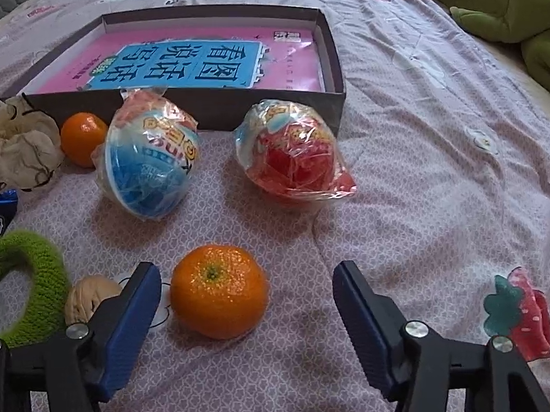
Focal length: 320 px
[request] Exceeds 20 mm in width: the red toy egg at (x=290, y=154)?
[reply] Yes.
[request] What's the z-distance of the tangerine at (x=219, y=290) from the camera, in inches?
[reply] The z-distance from the camera to the tangerine at (x=219, y=290) is 4.5 in.
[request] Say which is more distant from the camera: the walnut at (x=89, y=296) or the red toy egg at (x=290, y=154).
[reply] Between the walnut at (x=89, y=296) and the red toy egg at (x=290, y=154), the more distant from the lens is the red toy egg.
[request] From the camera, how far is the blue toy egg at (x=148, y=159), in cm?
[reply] The distance between the lens and the blue toy egg at (x=148, y=159) is 13.6 cm.
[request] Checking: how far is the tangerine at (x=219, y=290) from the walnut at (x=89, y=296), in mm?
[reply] Taking depth into account, the tangerine at (x=219, y=290) and the walnut at (x=89, y=296) are 56 mm apart.
